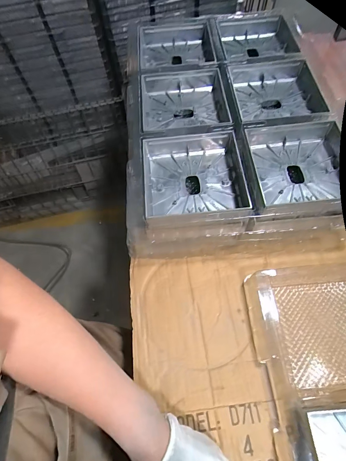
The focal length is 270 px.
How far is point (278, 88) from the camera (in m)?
0.460
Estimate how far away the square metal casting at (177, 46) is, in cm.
57.3
